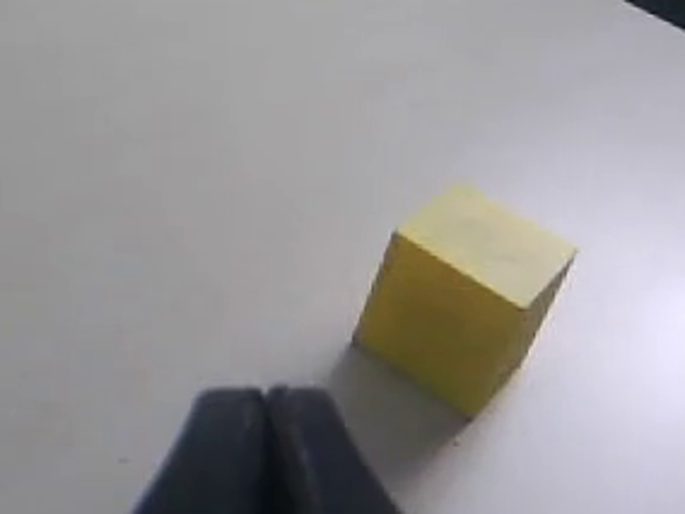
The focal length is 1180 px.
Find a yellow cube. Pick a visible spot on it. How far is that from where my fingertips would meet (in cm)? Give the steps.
Where the fingertips would meet: pixel (279, 477), depth ≈ 12.0 cm
Yellow cube: pixel (469, 281), depth ≈ 43.6 cm
Forward = object depth − fingertip depth = 43.6 − 12.0 = 31.6 cm
Right of the fingertips ≈ 7.4 cm
Down from the fingertips ≈ 1.2 cm
Distance = √(forward² + right² + down²) = √(31.6² + 7.4² + 1.2²) = 32.5 cm
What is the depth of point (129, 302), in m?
0.48
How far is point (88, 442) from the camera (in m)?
0.41
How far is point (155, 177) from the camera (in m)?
0.55
